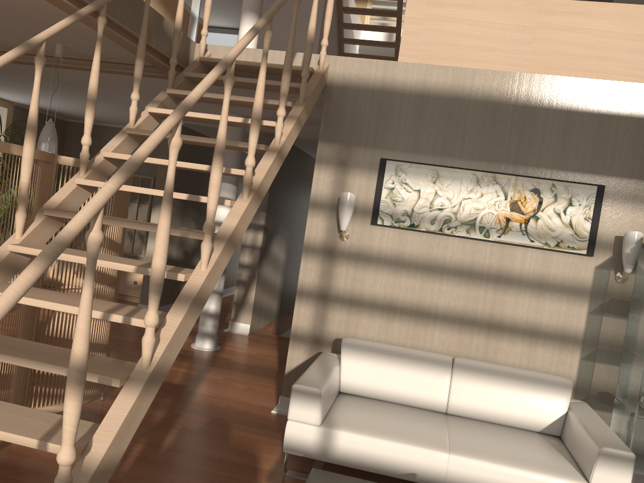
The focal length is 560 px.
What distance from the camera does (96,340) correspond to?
11.9ft

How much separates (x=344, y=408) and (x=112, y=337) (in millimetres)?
3233

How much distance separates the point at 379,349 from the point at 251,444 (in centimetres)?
102

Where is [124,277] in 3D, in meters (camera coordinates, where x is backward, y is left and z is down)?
(-7.49, 2.66, 0.49)

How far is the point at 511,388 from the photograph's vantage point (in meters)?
3.46

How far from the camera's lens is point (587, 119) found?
150 inches

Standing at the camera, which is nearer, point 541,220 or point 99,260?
point 99,260

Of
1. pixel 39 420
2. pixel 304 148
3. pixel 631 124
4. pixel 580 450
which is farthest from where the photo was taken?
pixel 304 148

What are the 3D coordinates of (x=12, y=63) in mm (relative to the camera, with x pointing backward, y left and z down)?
(-4641, 2572, -1478)

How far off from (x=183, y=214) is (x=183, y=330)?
16.8ft

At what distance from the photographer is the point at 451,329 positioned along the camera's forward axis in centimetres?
399

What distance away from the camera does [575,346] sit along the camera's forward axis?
12.6 feet

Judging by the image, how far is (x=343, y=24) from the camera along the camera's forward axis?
8.87 m

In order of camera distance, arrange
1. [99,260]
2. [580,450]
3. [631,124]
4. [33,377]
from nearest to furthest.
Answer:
[99,260], [580,450], [631,124], [33,377]

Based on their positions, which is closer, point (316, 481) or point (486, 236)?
point (316, 481)

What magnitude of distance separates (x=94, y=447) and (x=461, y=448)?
6.39 ft

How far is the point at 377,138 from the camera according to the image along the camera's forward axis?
4067 mm

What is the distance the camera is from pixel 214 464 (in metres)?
3.23

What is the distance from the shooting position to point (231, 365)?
526cm

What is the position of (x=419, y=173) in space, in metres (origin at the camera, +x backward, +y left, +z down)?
(-4.00, -0.70, -0.48)

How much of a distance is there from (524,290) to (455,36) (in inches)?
75.8

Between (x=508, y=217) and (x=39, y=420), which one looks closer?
(x=39, y=420)

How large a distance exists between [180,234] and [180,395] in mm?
2139
